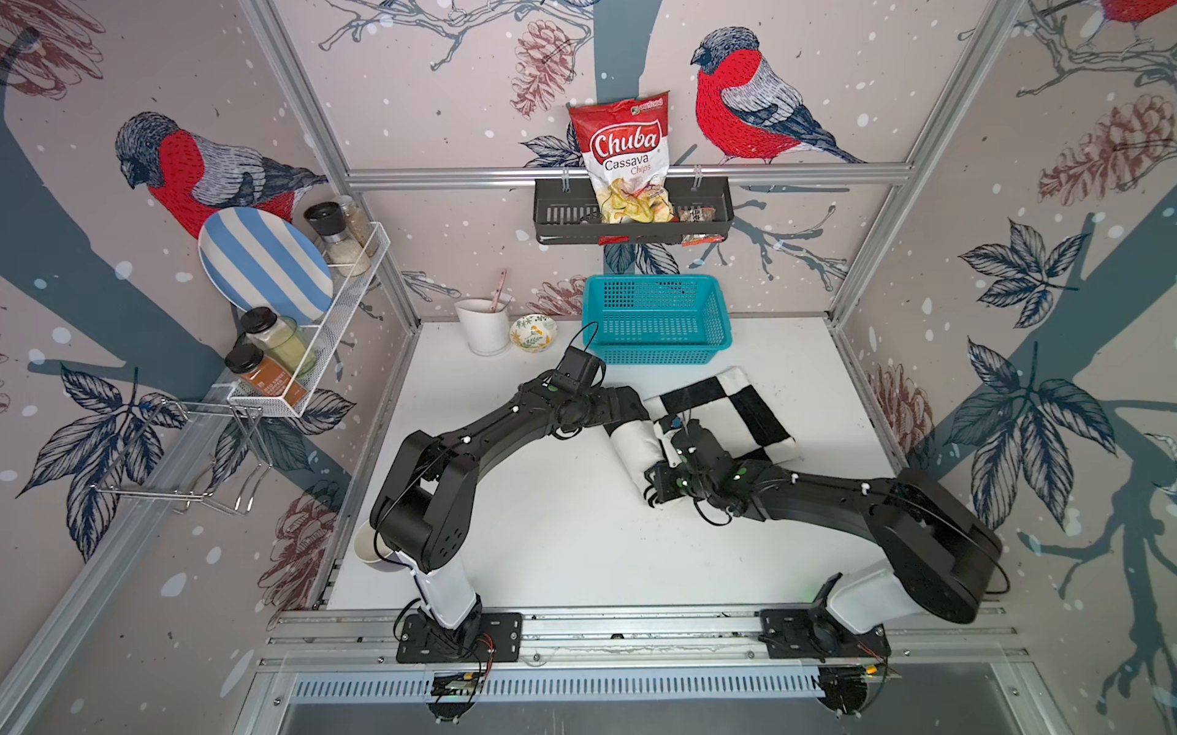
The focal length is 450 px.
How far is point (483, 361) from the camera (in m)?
1.159
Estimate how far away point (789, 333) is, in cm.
121.3
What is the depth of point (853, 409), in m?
1.052
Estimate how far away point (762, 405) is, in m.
1.018
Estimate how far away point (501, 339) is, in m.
1.118
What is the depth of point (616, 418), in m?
0.836
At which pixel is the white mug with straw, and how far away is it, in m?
(484, 320), 1.062 m
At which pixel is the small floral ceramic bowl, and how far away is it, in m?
(534, 334), 1.190 m
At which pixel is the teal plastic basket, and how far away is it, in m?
(647, 320), 1.232 m
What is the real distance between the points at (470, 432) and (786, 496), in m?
0.412
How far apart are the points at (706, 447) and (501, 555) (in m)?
0.452
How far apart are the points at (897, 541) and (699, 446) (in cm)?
28.2
